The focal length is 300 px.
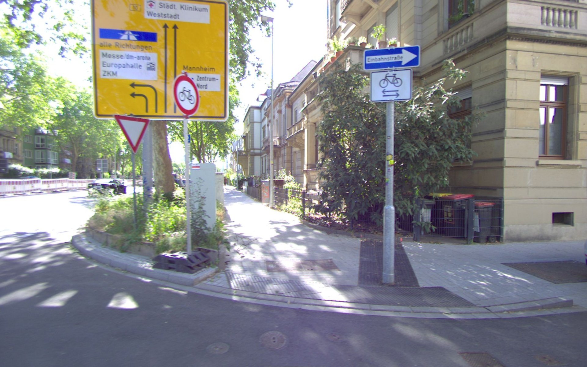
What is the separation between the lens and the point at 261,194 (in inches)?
649

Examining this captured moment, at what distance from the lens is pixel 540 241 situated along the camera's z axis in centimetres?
703

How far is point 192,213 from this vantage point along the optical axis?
18.5 feet

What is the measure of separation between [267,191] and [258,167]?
2881cm

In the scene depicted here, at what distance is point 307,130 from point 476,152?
310 inches

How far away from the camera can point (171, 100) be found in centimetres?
446

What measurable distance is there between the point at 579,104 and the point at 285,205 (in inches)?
359

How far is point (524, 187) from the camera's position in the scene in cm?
745

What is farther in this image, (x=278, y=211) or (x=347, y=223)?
(x=278, y=211)

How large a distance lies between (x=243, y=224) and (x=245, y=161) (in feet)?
131

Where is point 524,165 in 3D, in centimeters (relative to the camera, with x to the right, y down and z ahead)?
(559, -47, 736)

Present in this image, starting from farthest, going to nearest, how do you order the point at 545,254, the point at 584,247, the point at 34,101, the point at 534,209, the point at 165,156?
1. the point at 34,101
2. the point at 165,156
3. the point at 534,209
4. the point at 545,254
5. the point at 584,247

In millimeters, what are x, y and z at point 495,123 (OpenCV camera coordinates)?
(4899, -1472, 7385)

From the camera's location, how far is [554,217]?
7753 mm

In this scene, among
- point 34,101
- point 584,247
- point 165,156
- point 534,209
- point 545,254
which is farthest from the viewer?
point 34,101

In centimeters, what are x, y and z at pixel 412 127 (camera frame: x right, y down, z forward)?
(248, -118, 638)

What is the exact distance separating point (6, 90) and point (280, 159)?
109ft

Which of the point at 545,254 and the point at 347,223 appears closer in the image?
the point at 545,254

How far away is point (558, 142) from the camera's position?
25.9 feet

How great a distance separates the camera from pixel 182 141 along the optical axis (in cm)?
1555

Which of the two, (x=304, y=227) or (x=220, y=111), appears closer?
(x=220, y=111)

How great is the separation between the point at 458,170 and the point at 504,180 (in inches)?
53.2

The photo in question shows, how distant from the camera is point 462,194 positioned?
764 cm
